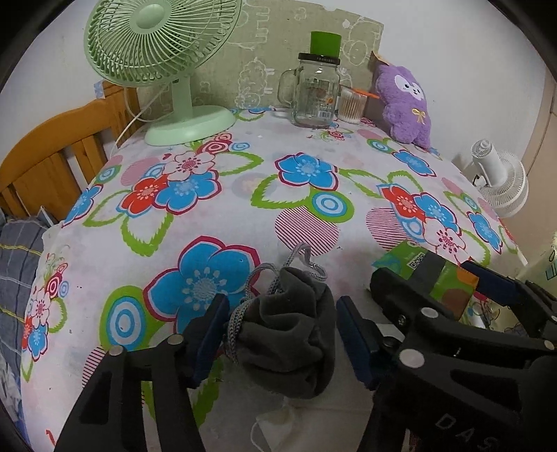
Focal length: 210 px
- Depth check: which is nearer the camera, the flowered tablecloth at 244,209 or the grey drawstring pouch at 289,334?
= grey drawstring pouch
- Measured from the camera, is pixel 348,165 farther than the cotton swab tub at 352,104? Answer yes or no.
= No
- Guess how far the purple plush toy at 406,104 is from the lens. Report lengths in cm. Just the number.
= 32
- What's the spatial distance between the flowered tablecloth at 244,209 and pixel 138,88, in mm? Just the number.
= 442
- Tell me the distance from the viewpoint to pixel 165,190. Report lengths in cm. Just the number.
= 20
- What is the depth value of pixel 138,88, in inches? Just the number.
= 12
